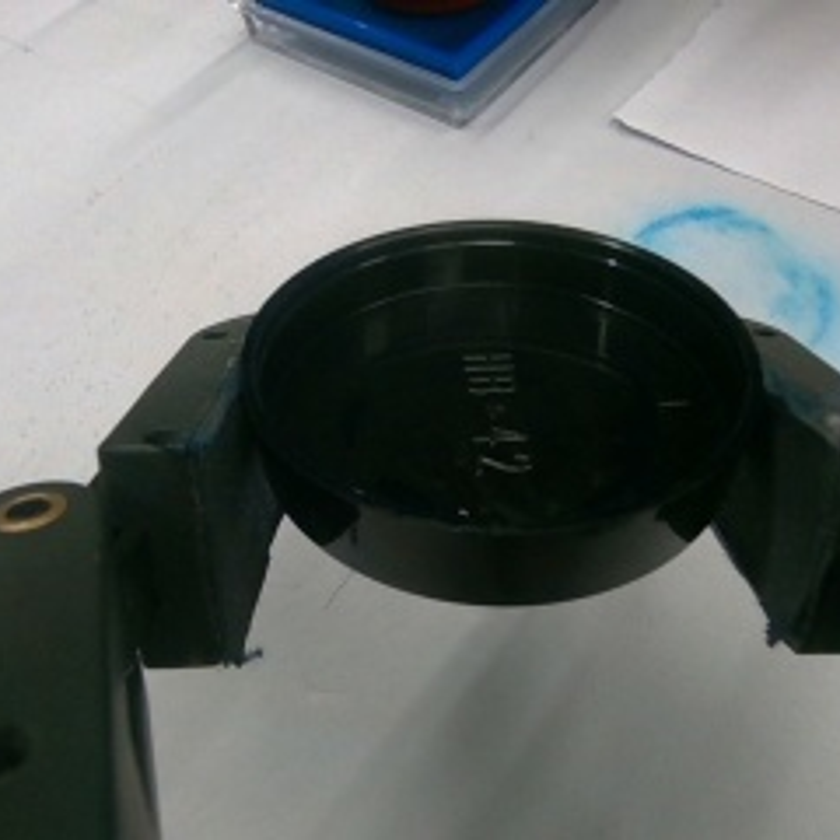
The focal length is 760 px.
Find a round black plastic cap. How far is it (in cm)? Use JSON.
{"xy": [498, 411], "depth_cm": 10.5}
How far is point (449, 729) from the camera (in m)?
0.128
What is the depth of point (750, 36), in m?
0.213
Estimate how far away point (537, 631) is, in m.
0.135
